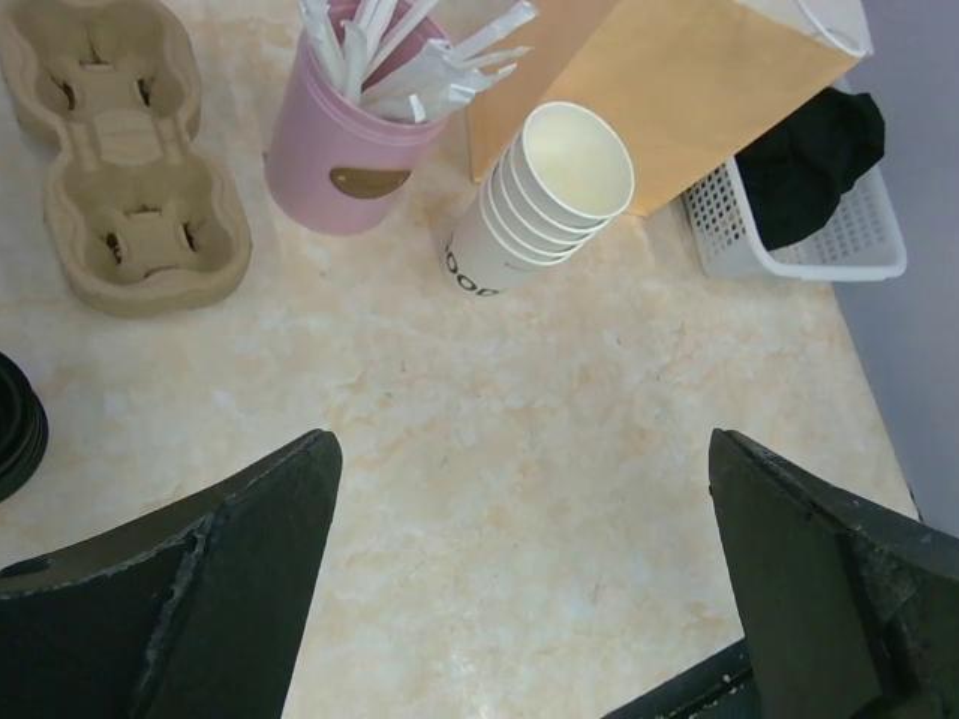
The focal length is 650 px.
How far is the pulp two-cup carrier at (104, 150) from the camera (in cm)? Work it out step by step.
True size ≈ 9.4 cm
Edge pixels: (49, 167), (200, 122)
Size in the image = √((200 - 49)² + (167 - 122)²) = 158 px
Depth = focal length × true size / size in the image = 650 × 9.4 / 158 = 38.7 cm
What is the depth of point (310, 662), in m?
0.431
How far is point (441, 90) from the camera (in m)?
0.364
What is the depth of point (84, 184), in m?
0.394
